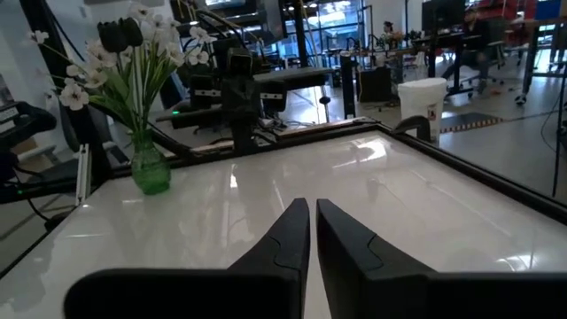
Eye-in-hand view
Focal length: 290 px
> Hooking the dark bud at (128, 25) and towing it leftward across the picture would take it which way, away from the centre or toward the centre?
away from the centre
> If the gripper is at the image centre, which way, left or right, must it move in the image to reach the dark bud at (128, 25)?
left
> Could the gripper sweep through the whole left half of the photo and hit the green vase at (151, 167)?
yes
